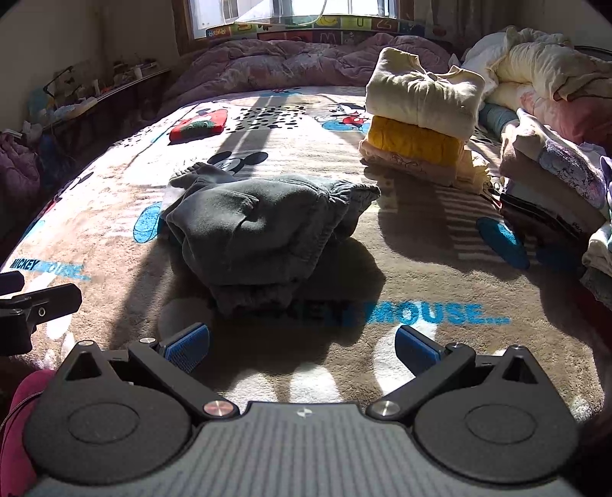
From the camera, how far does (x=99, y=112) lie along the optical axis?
132.0cm

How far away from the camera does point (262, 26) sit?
51.40 inches

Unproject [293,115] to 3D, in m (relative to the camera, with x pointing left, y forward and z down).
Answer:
(0.030, 0.859, -0.471)

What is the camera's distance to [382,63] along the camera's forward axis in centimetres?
44.1

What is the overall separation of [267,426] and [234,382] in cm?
23.7

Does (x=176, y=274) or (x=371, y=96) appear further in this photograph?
(x=371, y=96)

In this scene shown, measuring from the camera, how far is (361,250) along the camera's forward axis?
38.5 centimetres

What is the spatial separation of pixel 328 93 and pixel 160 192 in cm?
91.2

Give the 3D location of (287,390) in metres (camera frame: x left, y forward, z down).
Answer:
(0.014, 0.258, 0.128)

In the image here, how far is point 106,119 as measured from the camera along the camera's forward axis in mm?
1395

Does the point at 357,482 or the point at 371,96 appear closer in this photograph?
the point at 357,482

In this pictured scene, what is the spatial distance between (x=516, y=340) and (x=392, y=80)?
1.502 feet

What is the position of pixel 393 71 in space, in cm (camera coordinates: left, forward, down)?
(-17.2, 43.2, -35.1)

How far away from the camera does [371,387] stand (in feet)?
0.84

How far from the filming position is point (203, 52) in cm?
140.1

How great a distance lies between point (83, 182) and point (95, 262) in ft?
1.59

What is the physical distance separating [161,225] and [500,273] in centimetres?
54.4

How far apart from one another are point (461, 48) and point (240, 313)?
190.5 cm

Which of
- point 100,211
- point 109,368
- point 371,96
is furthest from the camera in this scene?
point 100,211

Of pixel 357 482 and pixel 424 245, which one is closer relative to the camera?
pixel 357 482

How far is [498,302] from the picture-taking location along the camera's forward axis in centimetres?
30.0

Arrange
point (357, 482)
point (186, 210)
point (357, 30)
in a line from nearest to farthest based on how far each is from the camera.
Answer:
point (357, 482), point (186, 210), point (357, 30)

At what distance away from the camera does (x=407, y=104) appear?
1.376ft
